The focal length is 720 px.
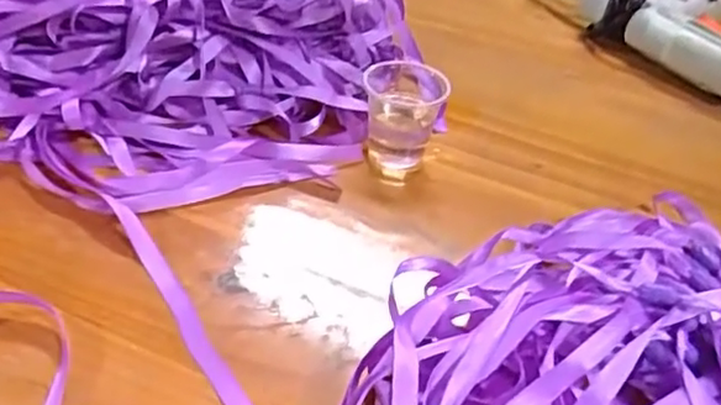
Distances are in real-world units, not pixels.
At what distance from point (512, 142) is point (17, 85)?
0.314m

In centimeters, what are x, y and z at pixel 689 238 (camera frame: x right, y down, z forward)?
(17.6, 1.9, 38.4)

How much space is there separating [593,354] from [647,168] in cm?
21.8

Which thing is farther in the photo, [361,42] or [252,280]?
[361,42]

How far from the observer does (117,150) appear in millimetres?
419

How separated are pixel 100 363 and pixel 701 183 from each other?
1.226 feet

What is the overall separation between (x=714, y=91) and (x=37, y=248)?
18.91 inches

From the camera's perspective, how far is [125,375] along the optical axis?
1.010 feet

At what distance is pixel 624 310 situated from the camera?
31.5 cm

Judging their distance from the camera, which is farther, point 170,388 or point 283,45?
point 283,45

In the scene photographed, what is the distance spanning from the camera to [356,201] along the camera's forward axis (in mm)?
413

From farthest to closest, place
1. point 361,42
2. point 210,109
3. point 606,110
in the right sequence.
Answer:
point 606,110 → point 361,42 → point 210,109

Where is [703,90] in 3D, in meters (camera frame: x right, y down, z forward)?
(0.262, -0.085, 0.550)

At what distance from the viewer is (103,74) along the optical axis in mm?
429

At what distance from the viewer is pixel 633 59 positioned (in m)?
0.583

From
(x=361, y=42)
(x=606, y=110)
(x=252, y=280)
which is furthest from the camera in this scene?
(x=606, y=110)

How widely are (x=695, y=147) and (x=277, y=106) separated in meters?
0.289

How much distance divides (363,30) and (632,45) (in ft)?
0.795

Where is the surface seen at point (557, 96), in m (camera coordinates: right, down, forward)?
(0.150, -0.080, 0.547)

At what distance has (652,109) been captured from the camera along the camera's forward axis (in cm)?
53.6

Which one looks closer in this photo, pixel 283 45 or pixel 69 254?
pixel 69 254

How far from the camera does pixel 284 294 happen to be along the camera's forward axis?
347 millimetres

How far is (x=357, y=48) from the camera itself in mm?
480
